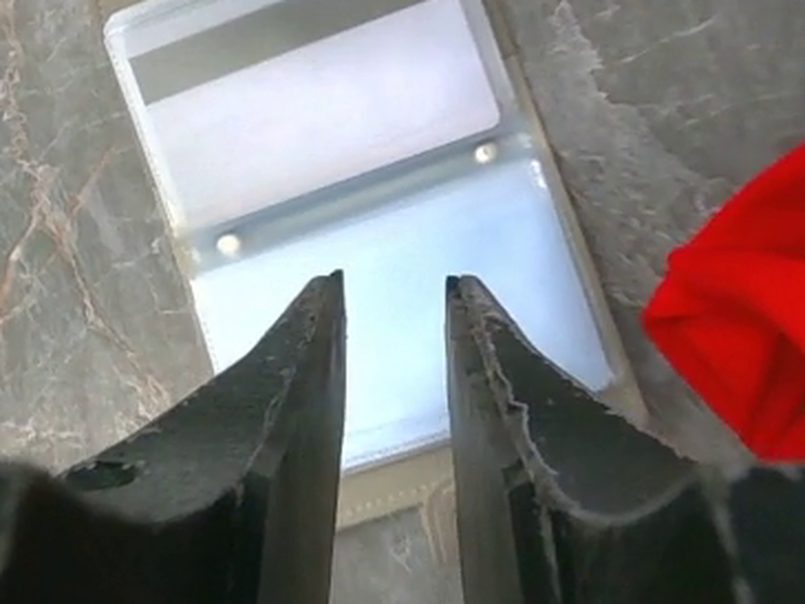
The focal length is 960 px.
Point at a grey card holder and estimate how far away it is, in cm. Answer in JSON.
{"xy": [340, 133], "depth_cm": 24.4}
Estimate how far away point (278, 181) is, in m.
0.246
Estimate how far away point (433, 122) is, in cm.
24.2
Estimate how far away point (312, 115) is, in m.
0.244
